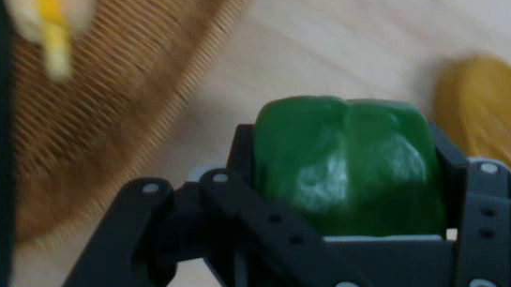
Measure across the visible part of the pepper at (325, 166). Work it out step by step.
Real size: about 5.2 cm
Edge pixels: (254, 166), (439, 166)
Apparent size = 439 - 254 = 185 px
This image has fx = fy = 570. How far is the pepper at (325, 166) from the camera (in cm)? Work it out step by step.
Depth = focal length * real size / apparent size = 570 * 5.2 / 185 = 16.0 cm
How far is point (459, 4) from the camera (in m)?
0.397
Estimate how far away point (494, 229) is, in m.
0.111
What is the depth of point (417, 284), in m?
0.104
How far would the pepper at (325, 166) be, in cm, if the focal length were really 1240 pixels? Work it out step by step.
Depth = focal length * real size / apparent size = 1240 * 5.2 / 185 = 34.9 cm
